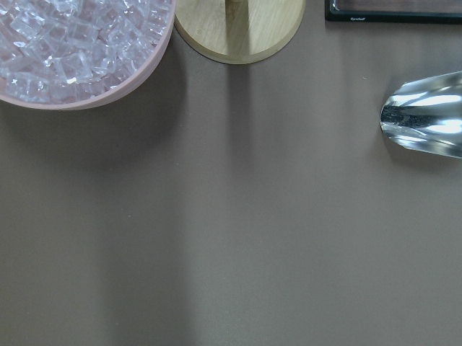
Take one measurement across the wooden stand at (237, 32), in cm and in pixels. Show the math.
Real span ≈ 12.8 cm
Edge pixels: (179, 32), (295, 32)
Span in pixels = 295 - 179 = 116 px
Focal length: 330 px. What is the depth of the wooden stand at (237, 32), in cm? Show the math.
Depth = focal length · real span / span in pixels = 330 · 12.8 / 116 = 36.4 cm
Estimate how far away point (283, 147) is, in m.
0.37
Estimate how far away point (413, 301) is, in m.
0.37
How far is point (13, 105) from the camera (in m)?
0.36
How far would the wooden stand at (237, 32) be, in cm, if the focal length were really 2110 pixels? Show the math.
Depth = focal length · real span / span in pixels = 2110 · 12.8 / 116 = 232.8 cm
